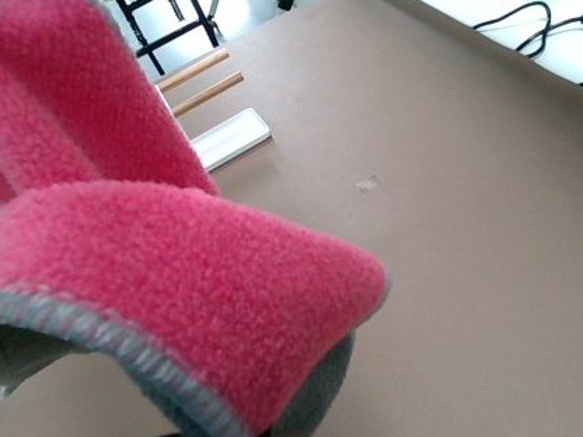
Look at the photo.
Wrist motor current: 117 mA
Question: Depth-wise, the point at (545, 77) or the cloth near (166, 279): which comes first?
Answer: The cloth near (166, 279)

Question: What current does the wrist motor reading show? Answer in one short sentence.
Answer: The wrist motor current is 117 mA.

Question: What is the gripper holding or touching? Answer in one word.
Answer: Cloth

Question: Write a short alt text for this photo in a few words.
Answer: Pink fabric held above a table

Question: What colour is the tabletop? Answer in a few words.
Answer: Brownish beige

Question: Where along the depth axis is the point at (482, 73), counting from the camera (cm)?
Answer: 75.9 cm

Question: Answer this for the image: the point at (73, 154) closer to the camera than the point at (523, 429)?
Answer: Yes

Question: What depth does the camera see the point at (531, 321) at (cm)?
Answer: 46.7 cm

